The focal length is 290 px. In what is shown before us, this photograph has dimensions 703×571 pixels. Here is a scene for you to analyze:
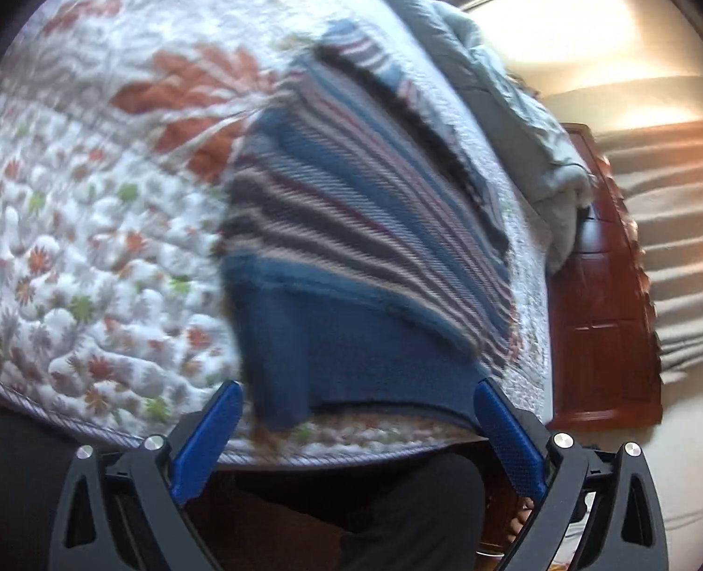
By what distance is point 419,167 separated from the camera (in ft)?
1.085

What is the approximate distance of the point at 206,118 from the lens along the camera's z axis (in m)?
0.151

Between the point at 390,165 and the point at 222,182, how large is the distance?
185 mm

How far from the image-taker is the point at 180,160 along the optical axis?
139 mm

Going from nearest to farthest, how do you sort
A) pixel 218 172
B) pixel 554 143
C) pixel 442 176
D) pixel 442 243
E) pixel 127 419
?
pixel 127 419 < pixel 218 172 < pixel 442 243 < pixel 442 176 < pixel 554 143

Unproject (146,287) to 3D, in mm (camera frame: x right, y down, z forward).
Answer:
(-106, 0, 121)

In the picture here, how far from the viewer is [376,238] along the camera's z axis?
244 millimetres

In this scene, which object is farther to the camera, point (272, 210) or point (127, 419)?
point (272, 210)

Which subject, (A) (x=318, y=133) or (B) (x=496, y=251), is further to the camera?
(B) (x=496, y=251)

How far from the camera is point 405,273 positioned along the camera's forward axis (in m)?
0.266

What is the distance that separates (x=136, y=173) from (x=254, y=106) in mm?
109

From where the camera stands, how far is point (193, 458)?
0.063 metres

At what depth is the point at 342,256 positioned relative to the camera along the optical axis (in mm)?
213

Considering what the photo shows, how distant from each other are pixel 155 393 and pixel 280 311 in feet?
0.290

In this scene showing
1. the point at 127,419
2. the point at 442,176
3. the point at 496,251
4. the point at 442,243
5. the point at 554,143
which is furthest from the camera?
the point at 554,143

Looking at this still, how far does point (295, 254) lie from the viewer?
0.184 meters

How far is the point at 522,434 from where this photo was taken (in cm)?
7.0

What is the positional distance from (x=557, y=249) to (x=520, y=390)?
0.764 metres

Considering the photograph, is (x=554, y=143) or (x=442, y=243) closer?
(x=442, y=243)

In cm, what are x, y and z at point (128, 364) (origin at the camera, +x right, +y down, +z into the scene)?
(-11.1, 3.7, 10.6)

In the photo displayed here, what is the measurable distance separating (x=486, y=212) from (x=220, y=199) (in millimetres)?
448

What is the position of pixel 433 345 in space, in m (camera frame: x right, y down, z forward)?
(0.085, 0.062, 0.285)

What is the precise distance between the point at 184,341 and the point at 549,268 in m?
1.307
